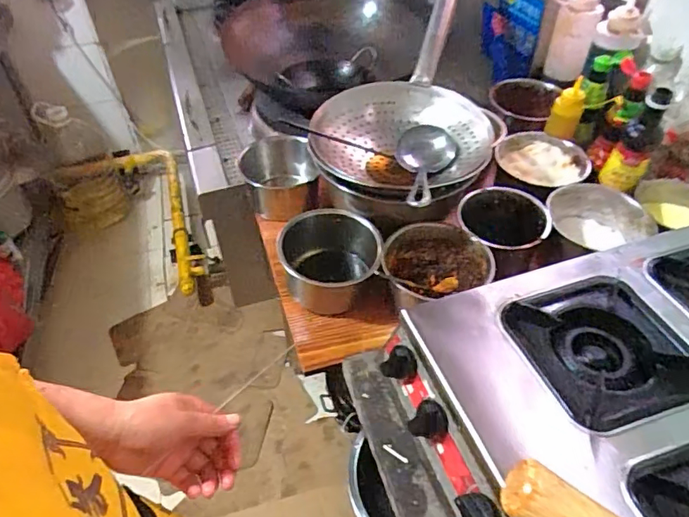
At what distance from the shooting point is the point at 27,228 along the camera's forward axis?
189.9 centimetres

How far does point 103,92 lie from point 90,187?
1.411 feet

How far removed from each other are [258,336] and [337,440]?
1.522ft

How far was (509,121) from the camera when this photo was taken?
3.227 feet

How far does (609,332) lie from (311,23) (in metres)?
1.020

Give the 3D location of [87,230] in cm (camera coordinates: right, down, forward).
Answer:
(-104.4, -11.4, 201.0)

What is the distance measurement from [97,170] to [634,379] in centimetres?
200.6

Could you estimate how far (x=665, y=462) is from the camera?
496mm

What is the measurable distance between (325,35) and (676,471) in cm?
118.5

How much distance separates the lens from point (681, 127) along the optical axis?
34.03 inches

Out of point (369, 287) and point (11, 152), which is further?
point (11, 152)

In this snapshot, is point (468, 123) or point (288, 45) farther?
point (288, 45)

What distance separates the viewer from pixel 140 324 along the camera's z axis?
1814 millimetres

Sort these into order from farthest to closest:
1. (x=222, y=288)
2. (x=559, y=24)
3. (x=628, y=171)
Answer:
(x=222, y=288), (x=559, y=24), (x=628, y=171)

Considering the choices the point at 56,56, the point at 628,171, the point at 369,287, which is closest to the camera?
the point at 369,287

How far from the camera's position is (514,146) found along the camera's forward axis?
3.093 ft

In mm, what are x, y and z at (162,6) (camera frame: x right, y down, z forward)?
(-716, -988, 1959)

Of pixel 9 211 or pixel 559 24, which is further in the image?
pixel 9 211

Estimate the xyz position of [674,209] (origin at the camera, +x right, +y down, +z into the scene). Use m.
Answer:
(0.520, -0.078, 0.820)

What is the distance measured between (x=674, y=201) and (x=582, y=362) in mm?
403

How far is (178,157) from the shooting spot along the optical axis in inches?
82.74

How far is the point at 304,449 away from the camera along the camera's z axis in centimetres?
146.8

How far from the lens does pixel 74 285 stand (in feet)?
6.470
